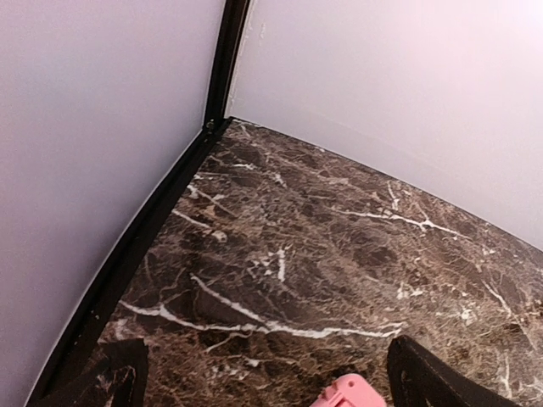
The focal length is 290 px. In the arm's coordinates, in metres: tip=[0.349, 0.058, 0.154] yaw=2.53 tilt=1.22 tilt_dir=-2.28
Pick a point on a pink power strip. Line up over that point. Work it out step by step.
Pink power strip: pixel (349, 390)
Going straight down, the gripper lands at: (221, 401)
Gap right in the picture ~ 0.106 m
Gap up in the picture ~ 0.008 m
Picture right, in the arm's axes = (cos(yaw), sin(yaw)) = (cos(2.53), sin(2.53)) = (-0.819, 0.574)
Picture up, in the arm's axes = (-sin(yaw), cos(yaw)) = (-0.574, -0.819)
Move = gap right * picture right + gap up * picture up = 0.106 * (-0.819, 0.574) + 0.008 * (-0.574, -0.819) = (-0.091, 0.054) m
Goal = tip + move = (0.349, 0.058) + (-0.091, 0.054) = (0.258, 0.112) m
Distance to move = sqrt((-0.091)**2 + 0.054**2) = 0.106 m
Lined up before the move (within 0.02 m)? 0.106 >= 0.02, so no
